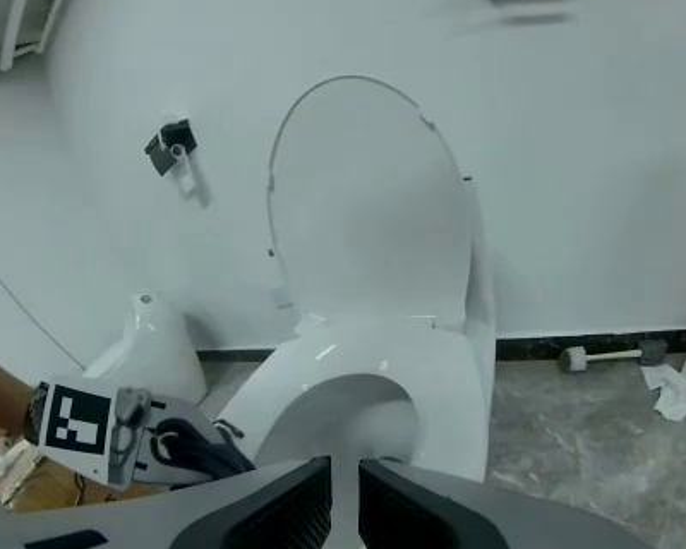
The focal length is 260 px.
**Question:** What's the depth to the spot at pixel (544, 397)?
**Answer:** 22.1 inches

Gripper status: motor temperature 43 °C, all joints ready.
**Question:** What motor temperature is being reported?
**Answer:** The reported motor temperature is 43 °C.

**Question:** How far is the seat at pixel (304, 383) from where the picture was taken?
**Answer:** 15.0 inches

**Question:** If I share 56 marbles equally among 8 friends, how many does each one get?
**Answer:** Each friend gets 7 marbles.

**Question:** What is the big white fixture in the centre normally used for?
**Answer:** Going to the bathroom

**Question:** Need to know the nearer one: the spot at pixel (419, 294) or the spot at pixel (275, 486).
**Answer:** The spot at pixel (275, 486)

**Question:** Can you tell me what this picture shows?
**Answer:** A white toilet with its lid up stands against a pale wall, with dark gripper jaws in front and a second gripper with a black-and-white marker at the left.

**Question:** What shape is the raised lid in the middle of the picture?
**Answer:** The raised lid is a rounded oval.

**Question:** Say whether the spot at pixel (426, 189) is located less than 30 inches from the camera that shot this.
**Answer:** Yes

